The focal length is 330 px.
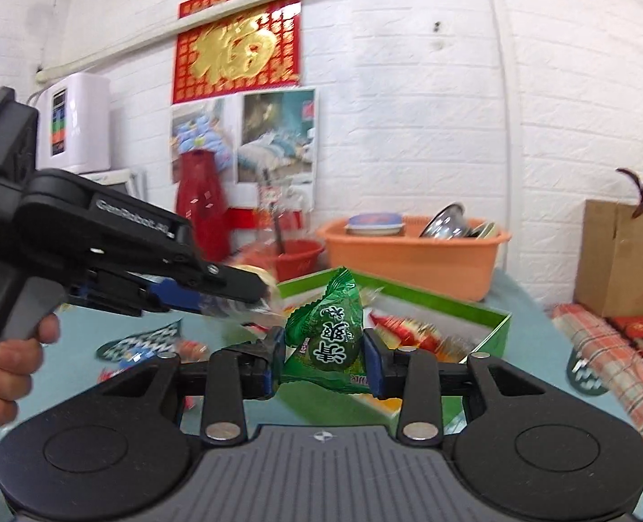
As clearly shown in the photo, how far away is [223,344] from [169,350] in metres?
0.08

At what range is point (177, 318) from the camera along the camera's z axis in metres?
0.52

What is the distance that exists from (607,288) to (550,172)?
0.969 ft

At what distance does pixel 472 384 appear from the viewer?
7.8 cm

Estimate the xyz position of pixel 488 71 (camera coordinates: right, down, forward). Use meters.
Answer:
(0.378, -0.427, 0.603)

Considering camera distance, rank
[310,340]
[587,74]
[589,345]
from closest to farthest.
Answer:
1. [310,340]
2. [589,345]
3. [587,74]

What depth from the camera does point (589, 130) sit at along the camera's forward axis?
1.871ft

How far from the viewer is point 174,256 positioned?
0.14m

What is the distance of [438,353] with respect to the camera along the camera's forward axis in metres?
0.30

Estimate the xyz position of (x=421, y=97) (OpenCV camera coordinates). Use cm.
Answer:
(22.1, -36.1, 65.8)

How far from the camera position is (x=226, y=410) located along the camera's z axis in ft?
0.21

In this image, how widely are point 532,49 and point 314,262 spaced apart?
72.6 cm

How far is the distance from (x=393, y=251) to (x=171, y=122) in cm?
68.1

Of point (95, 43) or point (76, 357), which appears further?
point (95, 43)

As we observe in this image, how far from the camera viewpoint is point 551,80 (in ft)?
1.85

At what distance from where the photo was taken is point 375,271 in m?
0.52

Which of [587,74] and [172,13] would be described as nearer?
[587,74]
